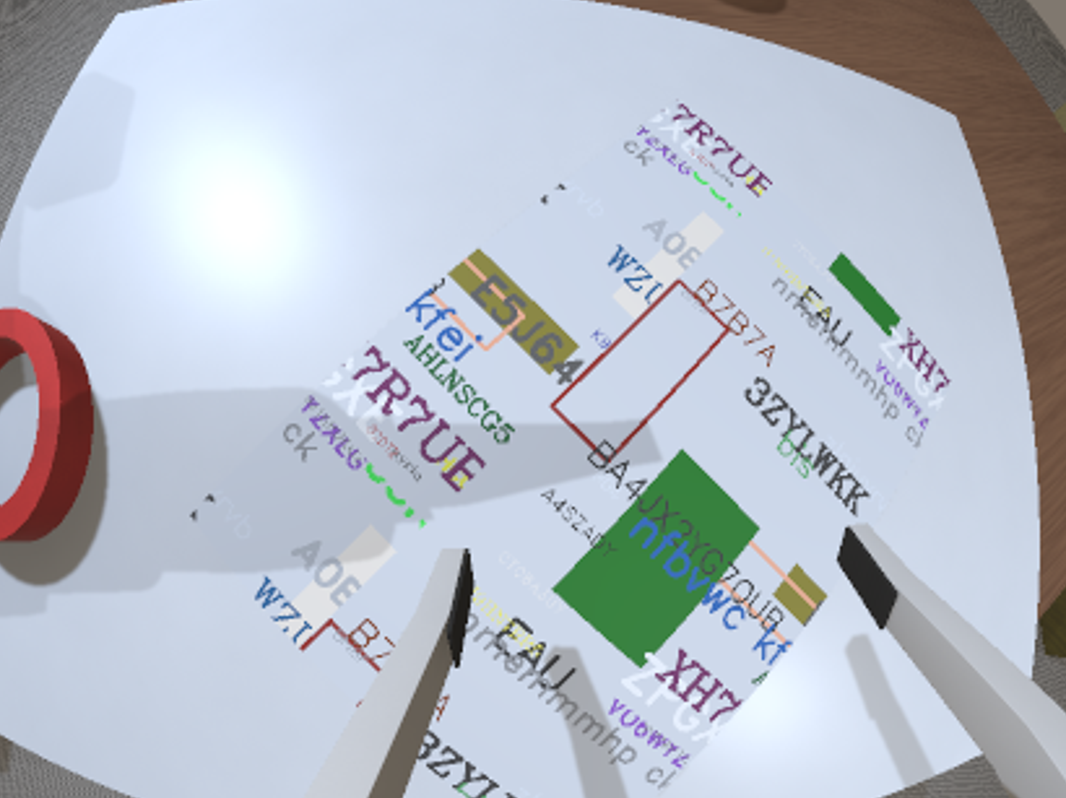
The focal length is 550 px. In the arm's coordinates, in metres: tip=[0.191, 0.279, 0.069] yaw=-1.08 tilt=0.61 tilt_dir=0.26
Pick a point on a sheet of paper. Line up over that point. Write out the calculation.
Sheet of paper: pixel (594, 476)
Where the gripper would land if lowered vertically: (613, 549)
Gap right in the image: about -0.007 m
Gap up in the image: about 0.027 m
Image right, in the arm's axes = (cos(yaw), sin(yaw)) = (cos(-1.08), sin(-1.08)) = (0.471, -0.882)
Image up, in the arm's axes = (-sin(yaw), cos(yaw)) = (0.882, 0.471)
Move = gap right * image right + gap up * image up = -0.007 * (0.471, -0.882) + 0.027 * (0.882, 0.471) = (0.021, 0.019) m
New position = tip + move = (0.191, 0.279) + (0.021, 0.019) = (0.212, 0.298) m
Length of the move = sqrt(0.021^2 + 0.019^2) = 0.028 m
Lined up before moving (within 0.02 m)? 0.028 >= 0.02, so no
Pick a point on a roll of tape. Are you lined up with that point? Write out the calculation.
Roll of tape: pixel (55, 432)
Where the gripper would land if lowered vertically: (613, 549)
Gap right in the image: about -0.223 m
Gap up in the image: about 0.033 m
Image right, in the arm's axes = (cos(yaw), sin(yaw)) = (cos(-1.08), sin(-1.08)) = (0.471, -0.882)
Image up, in the arm's axes = (-sin(yaw), cos(yaw)) = (0.882, 0.471)
Move = gap right * image right + gap up * image up = -0.223 * (0.471, -0.882) + 0.033 * (0.882, 0.471) = (-0.076, 0.212) m
New position = tip + move = (0.191, 0.279) + (-0.076, 0.212) = (0.115, 0.491) m
Length of the move = sqrt((-0.076)^2 + 0.212^2) = 0.225 m
Lined up (within 0.02 m)? 0.225 >= 0.02, so no
